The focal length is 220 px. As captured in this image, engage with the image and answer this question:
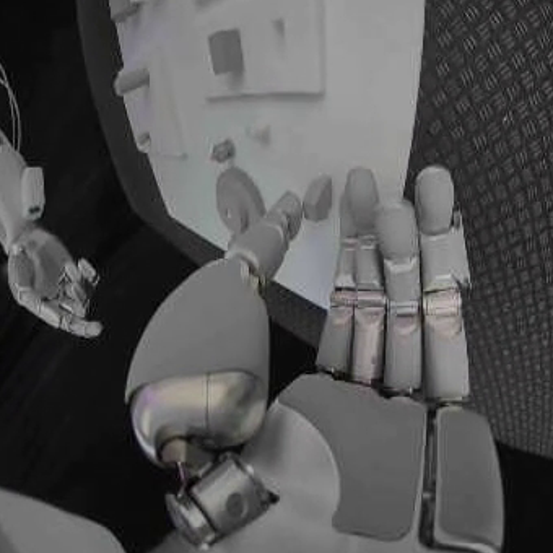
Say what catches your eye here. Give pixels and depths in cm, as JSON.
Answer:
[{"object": "board", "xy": [355, 8], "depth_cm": 7.6}]

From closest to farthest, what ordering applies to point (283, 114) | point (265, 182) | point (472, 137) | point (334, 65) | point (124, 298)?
1. point (472, 137)
2. point (334, 65)
3. point (283, 114)
4. point (265, 182)
5. point (124, 298)

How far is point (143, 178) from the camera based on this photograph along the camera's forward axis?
453 mm

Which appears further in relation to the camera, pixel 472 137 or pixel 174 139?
pixel 174 139

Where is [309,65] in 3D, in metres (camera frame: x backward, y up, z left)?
(-0.104, 0.096, -0.016)

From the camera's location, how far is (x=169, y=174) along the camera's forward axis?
315mm

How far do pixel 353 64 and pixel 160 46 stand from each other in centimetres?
20.2

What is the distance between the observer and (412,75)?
8.0 centimetres

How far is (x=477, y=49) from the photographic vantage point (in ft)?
0.170

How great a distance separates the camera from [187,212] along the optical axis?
355 millimetres

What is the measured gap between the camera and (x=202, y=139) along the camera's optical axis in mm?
211

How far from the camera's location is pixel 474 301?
0.123 meters

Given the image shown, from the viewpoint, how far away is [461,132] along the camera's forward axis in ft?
0.258

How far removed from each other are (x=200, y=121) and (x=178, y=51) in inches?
2.46

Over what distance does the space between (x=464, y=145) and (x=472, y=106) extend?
18 mm

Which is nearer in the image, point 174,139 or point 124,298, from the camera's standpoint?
point 174,139

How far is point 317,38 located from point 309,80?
2.1 cm

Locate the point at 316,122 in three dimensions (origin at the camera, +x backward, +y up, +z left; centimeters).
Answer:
(-12.9, 8.0, -2.4)
